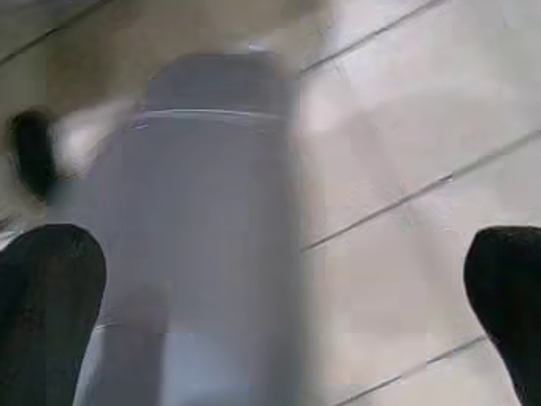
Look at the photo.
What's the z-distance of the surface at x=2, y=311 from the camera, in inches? It's roughly 2.8 inches from the lens.
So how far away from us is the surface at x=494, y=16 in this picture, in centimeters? Close to 68.5 centimeters.
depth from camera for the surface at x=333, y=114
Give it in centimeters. Approximately 70.0 centimeters.
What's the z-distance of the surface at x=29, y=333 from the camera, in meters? About 0.073 meters from the camera.
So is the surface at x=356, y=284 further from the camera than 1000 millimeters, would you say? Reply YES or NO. NO
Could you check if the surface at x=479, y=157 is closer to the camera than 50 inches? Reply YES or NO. YES
